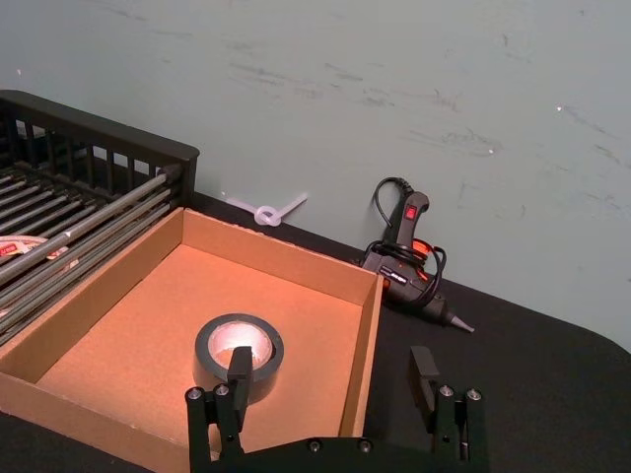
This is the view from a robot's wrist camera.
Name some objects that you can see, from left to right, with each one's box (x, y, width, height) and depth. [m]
- cardboard box: [0, 209, 382, 264]; 0.254 m
- black dish rack: [0, 91, 199, 255]; 0.392 m
- gray tape roll: [193, 313, 91, 91]; 0.239 m
- white zip tie: [226, 193, 82, 34]; 0.444 m
- black glue gun: [361, 177, 112, 155]; 0.363 m

